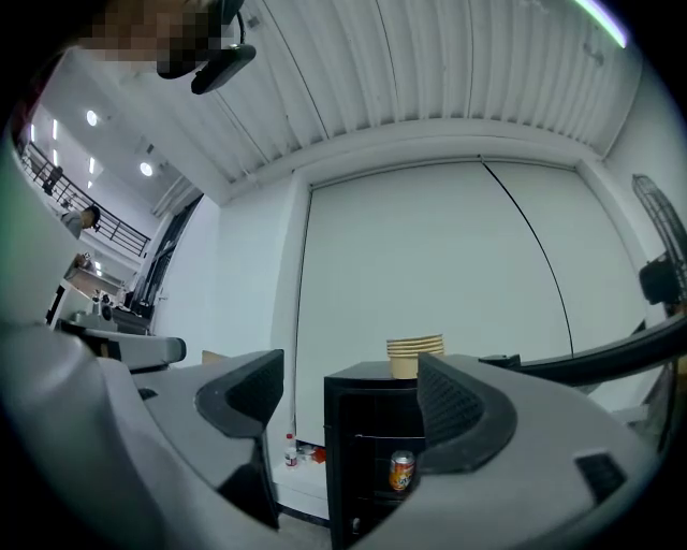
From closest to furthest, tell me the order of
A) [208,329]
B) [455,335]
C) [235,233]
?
[455,335]
[208,329]
[235,233]

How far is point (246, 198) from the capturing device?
1.636 m

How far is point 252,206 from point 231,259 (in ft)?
2.029

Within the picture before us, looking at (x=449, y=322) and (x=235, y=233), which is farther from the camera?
(x=235, y=233)

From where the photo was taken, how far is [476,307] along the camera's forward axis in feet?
2.490

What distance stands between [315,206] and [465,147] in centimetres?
159.2

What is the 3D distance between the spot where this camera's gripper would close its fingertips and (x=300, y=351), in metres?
1.006

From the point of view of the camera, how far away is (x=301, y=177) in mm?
1456

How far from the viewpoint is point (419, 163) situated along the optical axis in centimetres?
130.4

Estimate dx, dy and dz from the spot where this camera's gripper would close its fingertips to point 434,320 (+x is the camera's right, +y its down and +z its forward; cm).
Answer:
(49.9, 21.6, 70.4)

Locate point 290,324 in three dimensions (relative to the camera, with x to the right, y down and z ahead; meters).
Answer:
(-0.349, 0.341, 0.984)

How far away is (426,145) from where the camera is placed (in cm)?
118.4

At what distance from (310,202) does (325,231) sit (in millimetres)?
457

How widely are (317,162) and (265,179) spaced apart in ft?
2.136

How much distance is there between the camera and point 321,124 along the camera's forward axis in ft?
4.119

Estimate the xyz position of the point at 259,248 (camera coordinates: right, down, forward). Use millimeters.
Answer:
(-658, -178, 1159)

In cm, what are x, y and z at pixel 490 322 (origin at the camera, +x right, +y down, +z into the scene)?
(80.4, 28.3, 70.1)

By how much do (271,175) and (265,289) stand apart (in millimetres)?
1372

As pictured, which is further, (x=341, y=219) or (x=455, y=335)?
(x=341, y=219)

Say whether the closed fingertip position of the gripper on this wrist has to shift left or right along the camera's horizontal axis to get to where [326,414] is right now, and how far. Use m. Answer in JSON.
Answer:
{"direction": "left", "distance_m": 0.032}

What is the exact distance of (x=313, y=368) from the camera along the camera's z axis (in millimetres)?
891

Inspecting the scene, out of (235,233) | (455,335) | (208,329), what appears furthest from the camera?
(235,233)

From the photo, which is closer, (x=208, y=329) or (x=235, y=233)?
(x=208, y=329)

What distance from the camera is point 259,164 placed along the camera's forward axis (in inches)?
64.00

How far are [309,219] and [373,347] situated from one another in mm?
1156

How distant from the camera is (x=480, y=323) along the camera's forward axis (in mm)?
718

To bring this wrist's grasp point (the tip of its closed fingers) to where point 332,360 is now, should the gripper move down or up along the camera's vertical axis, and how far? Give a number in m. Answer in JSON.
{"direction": "down", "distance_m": 0.468}
